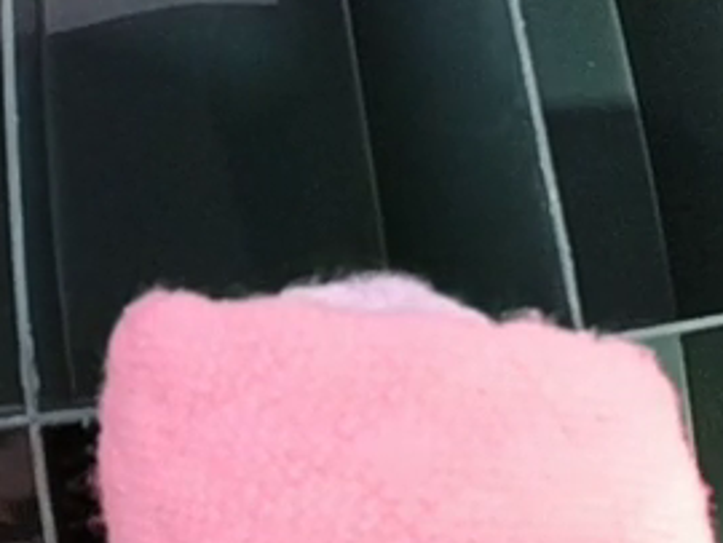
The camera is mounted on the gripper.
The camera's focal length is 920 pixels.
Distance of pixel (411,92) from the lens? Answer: 143 mm
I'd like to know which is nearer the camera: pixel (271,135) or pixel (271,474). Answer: Pixel (271,474)
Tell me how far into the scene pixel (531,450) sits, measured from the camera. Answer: 73 mm
